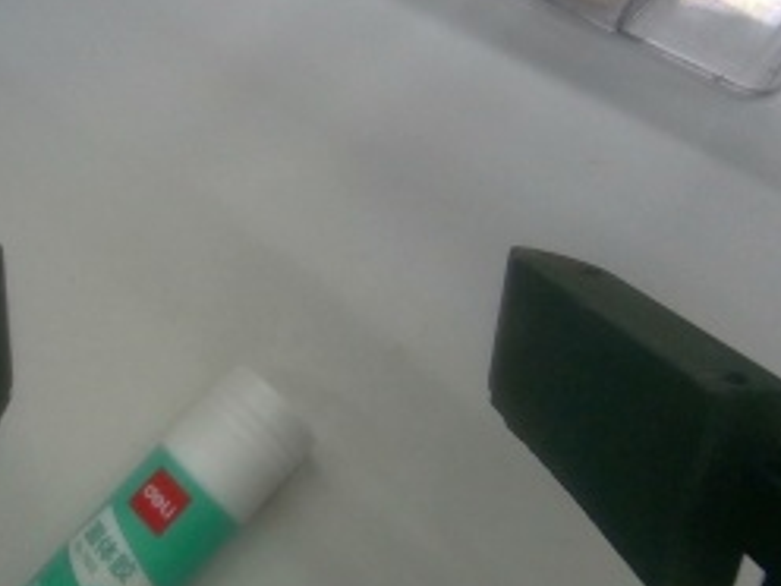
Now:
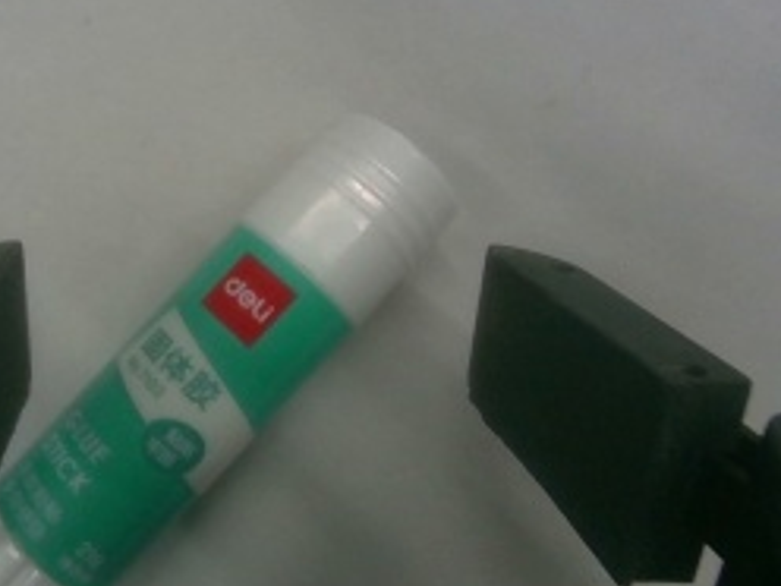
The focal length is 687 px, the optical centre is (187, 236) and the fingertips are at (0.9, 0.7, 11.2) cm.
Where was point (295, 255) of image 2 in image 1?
[194, 470]
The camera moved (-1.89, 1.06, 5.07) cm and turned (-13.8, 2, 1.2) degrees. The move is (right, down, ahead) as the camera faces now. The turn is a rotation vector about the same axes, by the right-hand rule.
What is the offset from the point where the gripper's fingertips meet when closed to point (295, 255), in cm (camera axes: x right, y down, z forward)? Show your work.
In image 1: (194, 470)
Lens distortion: small
With the camera's turn undone = (194, 470) rotated by (13.8, -2, -1.2) degrees = (173, 296)
Parallax in x = 173 - 295 = -122 px
Pixels from centre = 173 - 187 = -14 px
Depth = (focal length · move right - pixels from centre · move ahead) / parallax = (687 · (-1.89) - (-14) · 5.07) / (-122) = (-1298.43 - (-70.98)) / (-122) = -1227.45 / (-122) = 10.1 cm
Right of the camera = (x - centre x) · depth / focal length = (295 - 187) · 10.1 / 687 = 1.6 cm
Down from the camera = (y - centre y) · depth / focal length = (255 - 236) · 10.1 / 687 = 0.3 cm
From the fingertips = (right, down, depth) - fingertips = (1.6, 0.3, 10.1) - (0.9, 0.7, 11.2) = (0.7, -0.4, -1.1) cm
Between the fingers? yes
